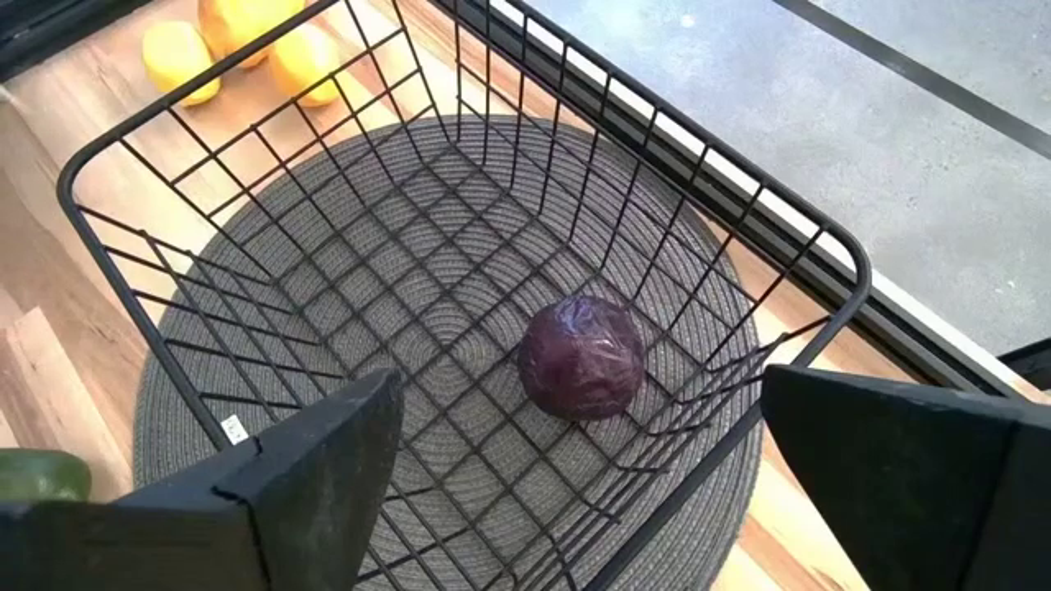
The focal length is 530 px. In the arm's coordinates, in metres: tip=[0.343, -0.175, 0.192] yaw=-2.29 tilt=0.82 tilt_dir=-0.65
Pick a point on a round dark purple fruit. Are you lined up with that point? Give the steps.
Round dark purple fruit: at (582, 368)
Spot straight below the gripper: (583, 492)
Offset right in the image ~ 0.001 m
Offset up in the image ~ 0.051 m
Image right, in the arm's axes = (cos(yaw), sin(yaw)) = (cos(-2.29), sin(-2.29)) = (-0.659, -0.752)
Image up, in the arm's axes = (-sin(yaw), cos(yaw)) = (0.752, -0.659)
Move = offset right * image right + offset up * image up = 0.001 * (-0.659, -0.752) + 0.051 * (0.752, -0.659) = (0.038, -0.034) m
Goal = tip + move = (0.343, -0.175) + (0.038, -0.034) = (0.381, -0.209) m
Distance to move = sqrt(0.038**2 + (-0.034)**2) = 0.051 m
Lined up (within 0.02 m)? 0.051 >= 0.02, so no
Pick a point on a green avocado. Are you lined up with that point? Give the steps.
Green avocado: at (45, 475)
Spot straight below the gripper: (583, 492)
Offset right in the image ~ -0.279 m
Offset up in the image ~ 0.004 m
Image right, in the arm's axes = (cos(yaw), sin(yaw)) = (cos(-2.29), sin(-2.29)) = (-0.659, -0.752)
Image up, in the arm's axes = (-sin(yaw), cos(yaw)) = (0.752, -0.659)
Move = offset right * image right + offset up * image up = -0.279 * (-0.659, -0.752) + 0.004 * (0.752, -0.659) = (0.187, 0.207) m
Goal = tip + move = (0.343, -0.175) + (0.187, 0.207) = (0.530, 0.032) m
Distance to move = sqrt(0.187**2 + 0.207**2) = 0.279 m
Lined up (within 0.02 m)? 0.279 >= 0.02, so no
